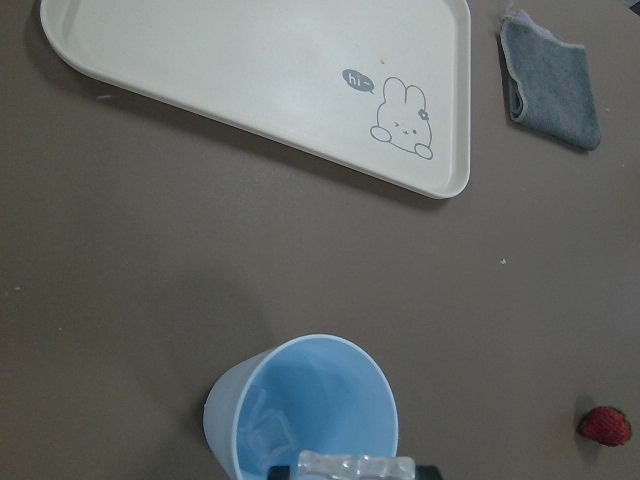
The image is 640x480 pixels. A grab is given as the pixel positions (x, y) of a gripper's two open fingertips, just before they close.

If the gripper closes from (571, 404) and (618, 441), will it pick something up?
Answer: Yes

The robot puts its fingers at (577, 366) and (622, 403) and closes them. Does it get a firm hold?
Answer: No

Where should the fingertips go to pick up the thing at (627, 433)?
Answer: [[593, 391], [597, 459]]

